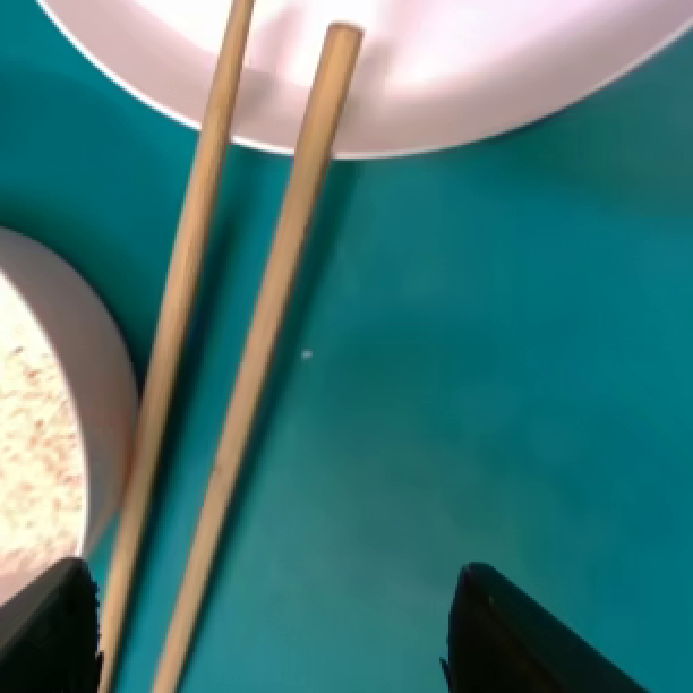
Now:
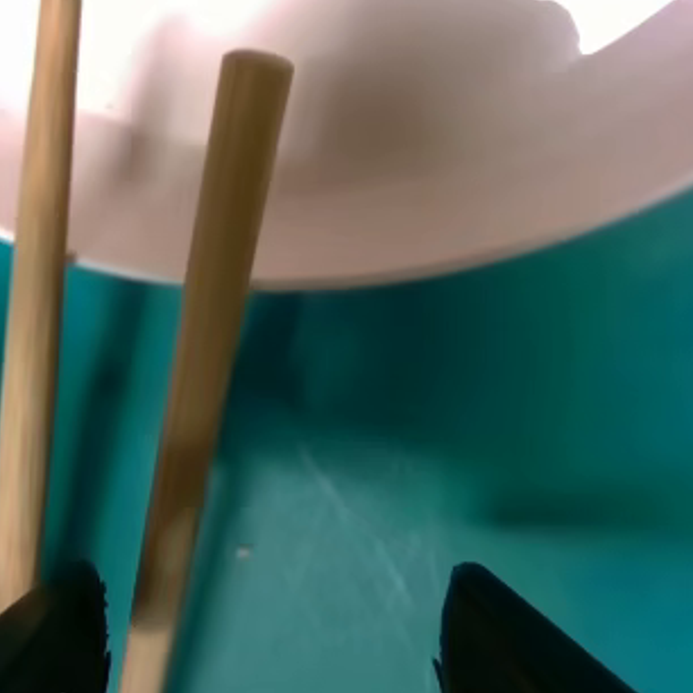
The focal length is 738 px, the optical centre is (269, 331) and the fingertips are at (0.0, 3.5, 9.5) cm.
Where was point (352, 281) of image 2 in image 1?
[386, 152]
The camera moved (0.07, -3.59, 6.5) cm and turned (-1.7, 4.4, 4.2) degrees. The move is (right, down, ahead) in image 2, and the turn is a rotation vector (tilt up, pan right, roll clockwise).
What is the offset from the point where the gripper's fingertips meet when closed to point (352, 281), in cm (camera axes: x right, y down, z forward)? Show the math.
In image 1: (386, 152)
Lens distortion: small
With the camera's turn undone = (386, 152) rotated by (1.7, -4.4, -4.2) degrees = (315, 124)
Parallax in y = 124 − 281 = -157 px
Pixels from centre = 124 − 331 = -207 px
Depth = (focal length × move down − pixels from centre × move ahead) / parallax = (738 × (-3.59) − (-207) × 6.5) / (-157) = (-2649.42 − (-1345.5)) / (-157) = -1303.92 / (-157) = 8.3 cm
Right of the camera = (x − centre x) × depth / focal length = (352 − 269) × 8.3 / 738 = 0.9 cm
Down from the camera = (y − centre y) × depth / focal length = (281 − 331) × 8.3 / 738 = -0.6 cm
Offset = (right, down, depth) − fingertips = (0.9, -0.6, 8.3) − (0.0, 3.5, 9.5) = (0.9, -4.1, -1.2) cm
Between the fingers? no
